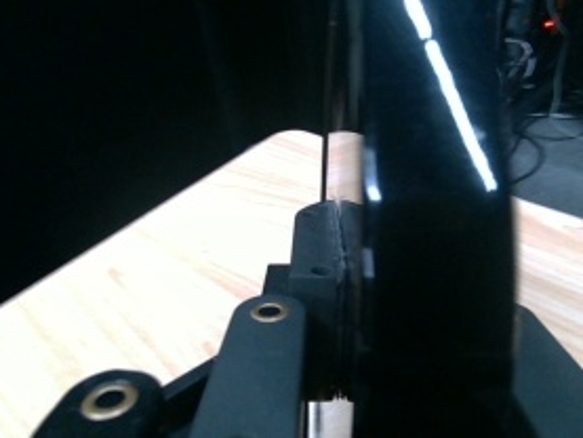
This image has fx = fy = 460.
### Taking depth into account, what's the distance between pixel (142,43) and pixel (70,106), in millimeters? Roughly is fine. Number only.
211

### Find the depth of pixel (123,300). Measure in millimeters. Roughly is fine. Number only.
327

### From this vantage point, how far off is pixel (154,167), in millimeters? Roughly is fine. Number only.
1140

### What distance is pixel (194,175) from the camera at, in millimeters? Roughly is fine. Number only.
1243

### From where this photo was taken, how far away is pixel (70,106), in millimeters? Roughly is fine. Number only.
947

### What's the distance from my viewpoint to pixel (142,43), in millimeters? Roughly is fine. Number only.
1024

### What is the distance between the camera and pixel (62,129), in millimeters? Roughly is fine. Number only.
948

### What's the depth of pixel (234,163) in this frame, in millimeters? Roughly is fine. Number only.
450

